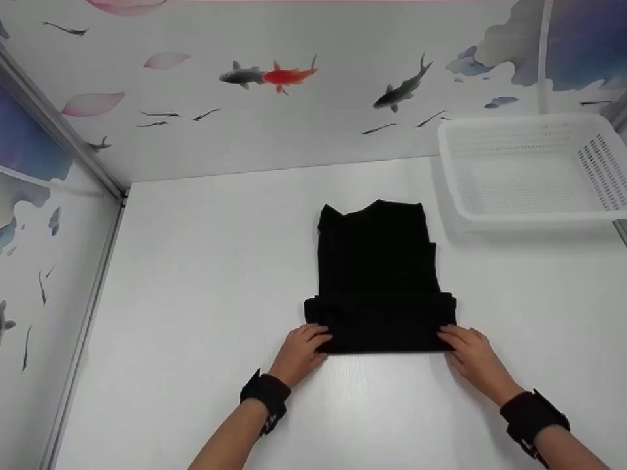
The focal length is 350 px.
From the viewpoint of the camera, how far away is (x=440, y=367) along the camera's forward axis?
2.095ft

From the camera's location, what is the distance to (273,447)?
22.95 inches

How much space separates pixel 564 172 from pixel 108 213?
43.83 inches

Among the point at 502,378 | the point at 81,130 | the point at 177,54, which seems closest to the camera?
the point at 502,378

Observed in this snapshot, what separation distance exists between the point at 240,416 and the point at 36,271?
1.660 feet

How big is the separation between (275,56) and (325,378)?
60.0 cm

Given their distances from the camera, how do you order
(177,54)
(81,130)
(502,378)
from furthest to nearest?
1. (81,130)
2. (177,54)
3. (502,378)

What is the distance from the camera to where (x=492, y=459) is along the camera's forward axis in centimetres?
56.1

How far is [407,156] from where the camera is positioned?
831mm

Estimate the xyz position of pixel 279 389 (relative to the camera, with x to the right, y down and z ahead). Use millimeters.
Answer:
(-54, 243, 543)

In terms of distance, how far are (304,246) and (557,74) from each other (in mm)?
617

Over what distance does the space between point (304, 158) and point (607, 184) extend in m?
0.635

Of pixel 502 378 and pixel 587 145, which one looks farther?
pixel 587 145

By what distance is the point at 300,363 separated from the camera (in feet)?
1.883

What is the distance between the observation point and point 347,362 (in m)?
0.644

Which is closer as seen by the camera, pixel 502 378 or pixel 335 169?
pixel 502 378

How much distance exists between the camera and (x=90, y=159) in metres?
0.808

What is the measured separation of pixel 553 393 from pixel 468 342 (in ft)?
0.602

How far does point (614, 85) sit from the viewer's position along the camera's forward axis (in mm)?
745

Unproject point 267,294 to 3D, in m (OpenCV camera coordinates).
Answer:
(-0.096, 0.123, 0.719)

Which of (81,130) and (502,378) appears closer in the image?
(502,378)

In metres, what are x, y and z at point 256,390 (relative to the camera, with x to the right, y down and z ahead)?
(-0.088, 0.238, 0.529)

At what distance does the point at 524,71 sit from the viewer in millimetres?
703
